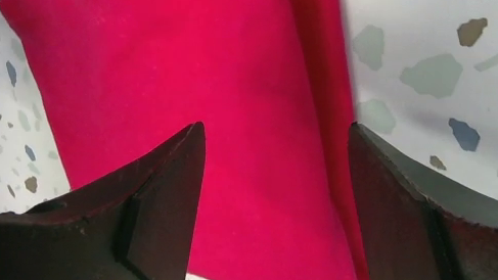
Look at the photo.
Question: Compute the depth of the red cloth at 155,27 in camera coordinates.
Options: 21.0 cm | 37.7 cm
Answer: 21.0 cm

Question: Before grasping the red cloth at 155,27, should you move the gripper right?
Options: Yes | No
Answer: No

